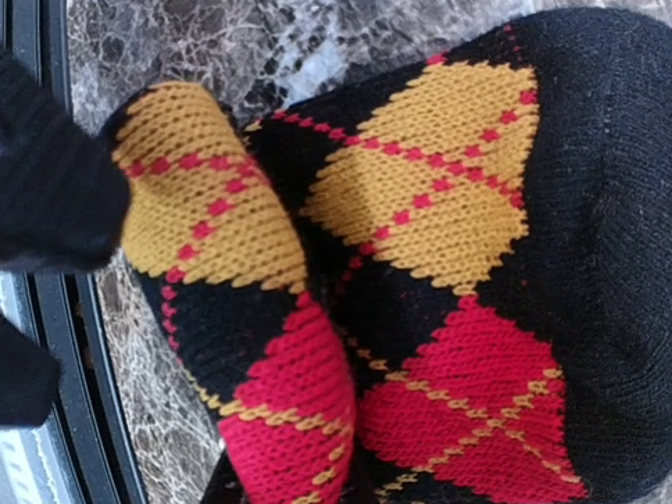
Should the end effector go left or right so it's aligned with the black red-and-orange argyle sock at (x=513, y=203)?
right
